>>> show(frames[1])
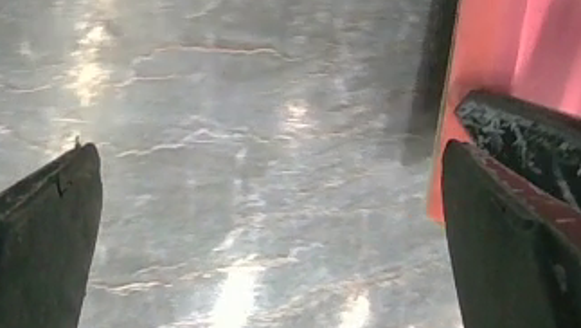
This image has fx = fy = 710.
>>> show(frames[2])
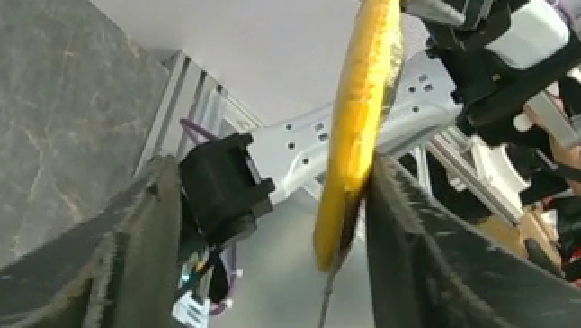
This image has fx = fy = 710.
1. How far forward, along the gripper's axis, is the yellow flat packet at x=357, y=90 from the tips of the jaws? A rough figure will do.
1cm.
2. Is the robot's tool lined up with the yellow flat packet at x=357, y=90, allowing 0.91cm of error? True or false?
False.
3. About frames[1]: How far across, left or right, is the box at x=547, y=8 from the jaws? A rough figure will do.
9cm to the right.
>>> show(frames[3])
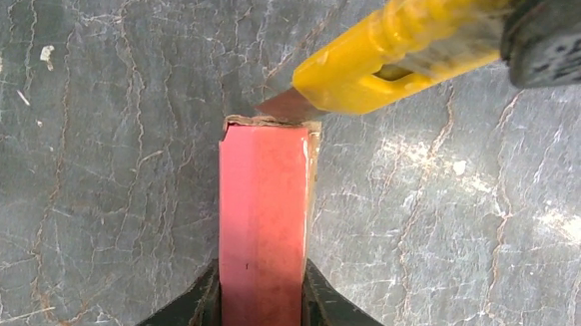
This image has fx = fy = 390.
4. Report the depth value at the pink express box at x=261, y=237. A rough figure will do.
11cm.
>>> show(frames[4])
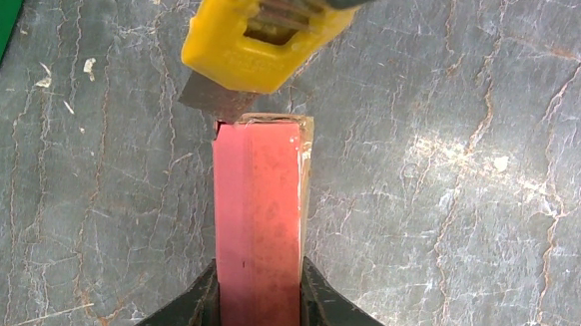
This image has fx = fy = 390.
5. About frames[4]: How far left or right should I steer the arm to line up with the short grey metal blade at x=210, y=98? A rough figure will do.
1cm to the left.
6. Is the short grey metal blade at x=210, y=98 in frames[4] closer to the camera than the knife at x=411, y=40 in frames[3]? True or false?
False.
